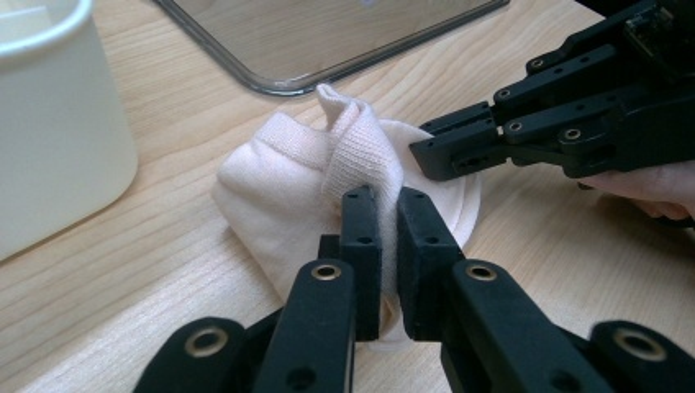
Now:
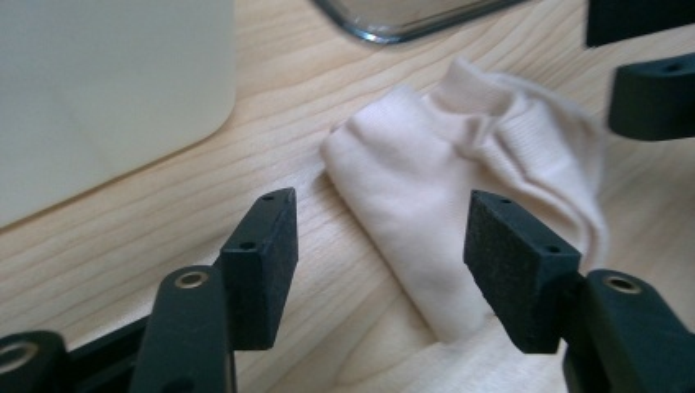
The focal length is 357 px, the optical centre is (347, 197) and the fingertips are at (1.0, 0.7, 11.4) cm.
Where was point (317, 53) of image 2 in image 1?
[223, 111]
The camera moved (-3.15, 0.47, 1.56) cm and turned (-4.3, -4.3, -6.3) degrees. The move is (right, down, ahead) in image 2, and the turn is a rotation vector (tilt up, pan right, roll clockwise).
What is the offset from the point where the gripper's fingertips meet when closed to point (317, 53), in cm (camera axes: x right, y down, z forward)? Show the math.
Match in image 1: (223, 111)
Lens distortion: small
With the camera's turn undone = (223, 111) rotated by (4.3, 4.3, 6.3) degrees = (261, 73)
Disparity in x = 261 − 317 = -56 px
Pixels from centre = 261 − 347 = -86 px
Depth = (focal length × move right − pixels from centre × move ahead) / disparity = (357 × (-3.15) − (-86) × 1.56) / (-56) = (-1124.55 − (-134.16)) / (-56) = -990.39 / (-56) = 17.7 cm
Right of the camera = (x − centre x) × depth / focal length = (317 − 347) × 17.7 / 357 = -1.5 cm
Down from the camera = (y − centre y) × depth / focal length = (53 − 197) × 17.7 / 357 = -7.1 cm
From the fingertips = (right, down, depth) − fingertips = (-1.5, -7.1, 17.7) − (1.0, 0.7, 11.4) = (-2.5, -7.8, 6.3) cm
If I closed now, would that point be between the fingertips? no
